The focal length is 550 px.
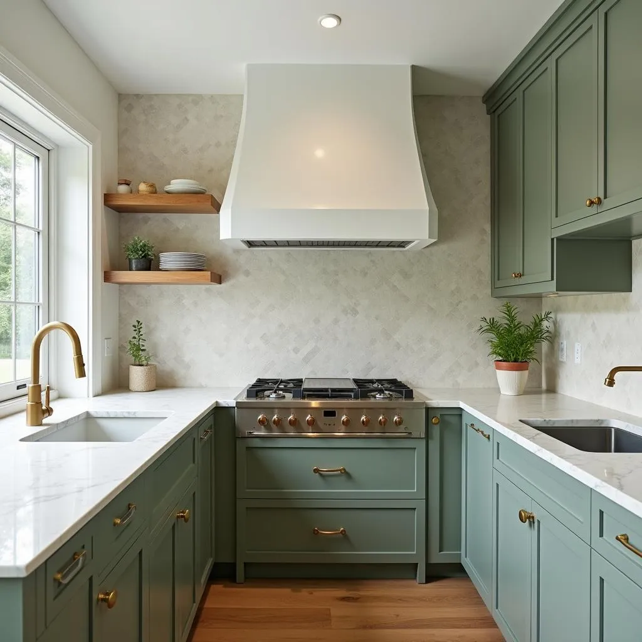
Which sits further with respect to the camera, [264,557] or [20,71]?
[264,557]

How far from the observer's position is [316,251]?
3.22 metres

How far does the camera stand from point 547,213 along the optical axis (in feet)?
7.98

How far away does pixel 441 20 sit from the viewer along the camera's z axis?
242cm

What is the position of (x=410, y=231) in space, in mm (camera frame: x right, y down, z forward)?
(441, -441, 2695)

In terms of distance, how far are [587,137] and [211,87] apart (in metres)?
2.03

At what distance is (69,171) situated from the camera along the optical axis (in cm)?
278

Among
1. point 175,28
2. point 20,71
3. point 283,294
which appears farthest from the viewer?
point 283,294

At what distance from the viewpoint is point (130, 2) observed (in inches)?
89.2

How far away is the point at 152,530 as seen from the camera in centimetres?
169

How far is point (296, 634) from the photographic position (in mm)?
2330

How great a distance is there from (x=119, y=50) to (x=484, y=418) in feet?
8.00

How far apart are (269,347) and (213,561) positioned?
118cm

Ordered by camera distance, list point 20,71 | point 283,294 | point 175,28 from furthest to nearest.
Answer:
point 283,294 → point 175,28 → point 20,71

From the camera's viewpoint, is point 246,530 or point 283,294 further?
point 283,294

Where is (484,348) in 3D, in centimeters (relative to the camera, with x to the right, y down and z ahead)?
(97, 16, 326)

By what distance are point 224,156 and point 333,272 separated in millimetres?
933

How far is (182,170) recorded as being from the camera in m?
3.21

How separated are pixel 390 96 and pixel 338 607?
8.31 feet

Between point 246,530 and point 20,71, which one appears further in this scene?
point 246,530

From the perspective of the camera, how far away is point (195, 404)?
8.48 ft

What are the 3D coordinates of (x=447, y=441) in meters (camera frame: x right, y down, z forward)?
(0.63, 0.60, 2.74)

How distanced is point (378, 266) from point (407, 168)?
63 cm
